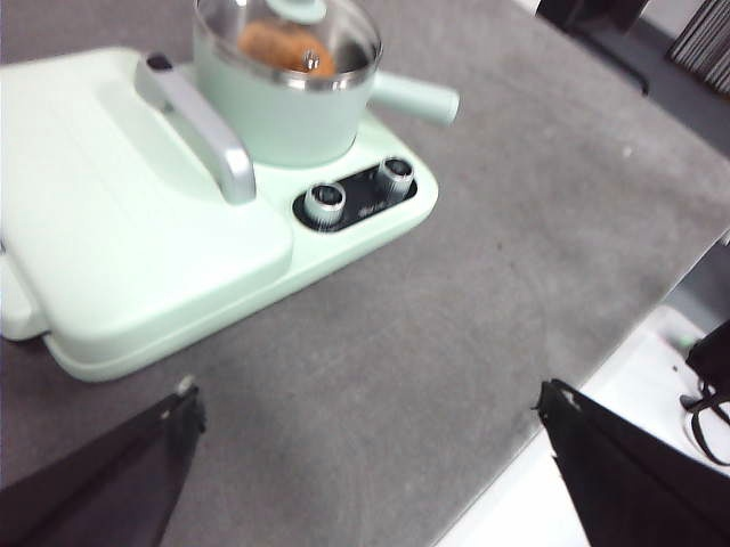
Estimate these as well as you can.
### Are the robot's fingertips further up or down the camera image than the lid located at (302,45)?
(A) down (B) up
A

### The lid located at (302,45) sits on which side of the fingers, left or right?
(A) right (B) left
B

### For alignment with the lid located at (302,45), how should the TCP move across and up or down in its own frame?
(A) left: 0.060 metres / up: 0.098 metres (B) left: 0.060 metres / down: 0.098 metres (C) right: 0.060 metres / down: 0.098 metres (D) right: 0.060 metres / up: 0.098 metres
A

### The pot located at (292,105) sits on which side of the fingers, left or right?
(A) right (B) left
B

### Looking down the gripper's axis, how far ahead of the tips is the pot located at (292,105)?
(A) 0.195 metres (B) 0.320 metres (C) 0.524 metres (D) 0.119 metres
B

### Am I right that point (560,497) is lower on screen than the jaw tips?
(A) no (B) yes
B

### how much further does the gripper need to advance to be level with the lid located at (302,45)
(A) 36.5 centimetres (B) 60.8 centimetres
A

